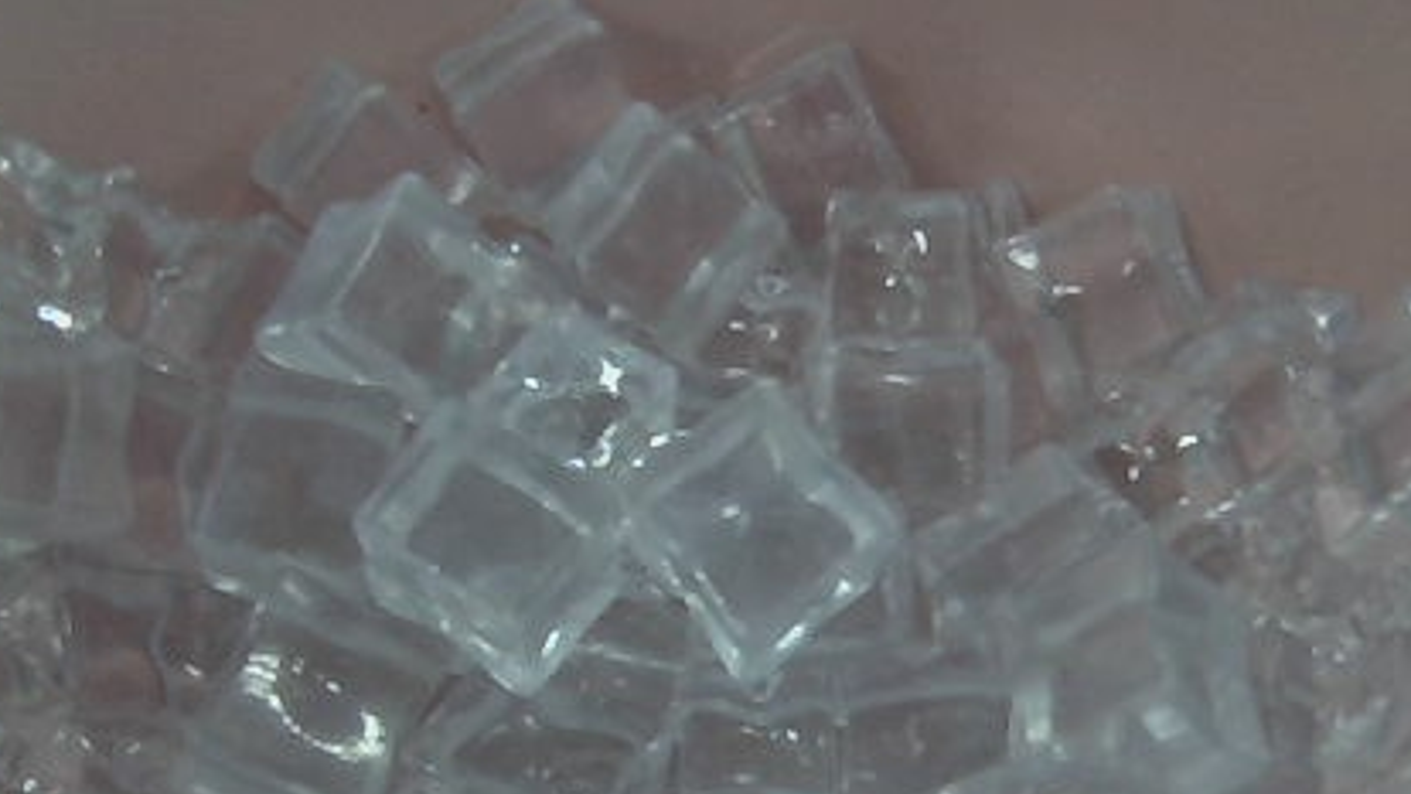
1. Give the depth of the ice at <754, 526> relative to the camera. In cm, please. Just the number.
18.8
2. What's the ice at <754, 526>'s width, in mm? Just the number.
24
